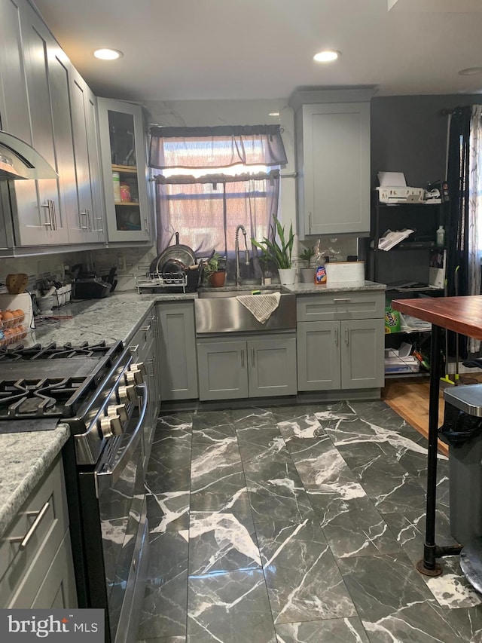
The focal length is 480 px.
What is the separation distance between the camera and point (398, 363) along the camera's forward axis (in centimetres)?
399

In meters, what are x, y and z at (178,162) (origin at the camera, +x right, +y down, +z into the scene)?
(-0.52, -1.32, 3.96)

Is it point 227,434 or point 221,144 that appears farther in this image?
point 221,144

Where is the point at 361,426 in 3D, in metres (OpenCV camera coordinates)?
(0.82, 0.71, 3.24)

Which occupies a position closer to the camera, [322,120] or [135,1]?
[135,1]

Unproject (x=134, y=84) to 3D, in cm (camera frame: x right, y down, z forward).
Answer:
(-77, -170, 343)

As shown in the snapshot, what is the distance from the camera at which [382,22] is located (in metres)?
2.60

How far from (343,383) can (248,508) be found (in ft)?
5.25

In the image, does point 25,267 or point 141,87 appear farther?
point 141,87

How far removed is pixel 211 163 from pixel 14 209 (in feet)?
8.32

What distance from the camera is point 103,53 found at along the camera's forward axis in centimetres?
286

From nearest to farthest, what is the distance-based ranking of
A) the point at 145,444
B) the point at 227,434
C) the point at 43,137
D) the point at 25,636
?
the point at 25,636, the point at 43,137, the point at 145,444, the point at 227,434

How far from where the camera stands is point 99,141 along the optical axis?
3355 mm

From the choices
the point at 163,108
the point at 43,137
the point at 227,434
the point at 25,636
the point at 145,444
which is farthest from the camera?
the point at 163,108

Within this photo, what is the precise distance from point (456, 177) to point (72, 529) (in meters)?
4.11

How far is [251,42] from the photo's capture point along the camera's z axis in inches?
110

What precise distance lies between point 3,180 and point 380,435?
8.35ft

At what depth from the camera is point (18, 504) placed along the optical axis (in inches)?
32.0

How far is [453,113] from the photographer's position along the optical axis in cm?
404

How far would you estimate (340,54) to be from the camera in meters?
3.02

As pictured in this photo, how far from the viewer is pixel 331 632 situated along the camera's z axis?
159cm

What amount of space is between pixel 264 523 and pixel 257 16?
252cm

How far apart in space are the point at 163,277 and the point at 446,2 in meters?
2.44
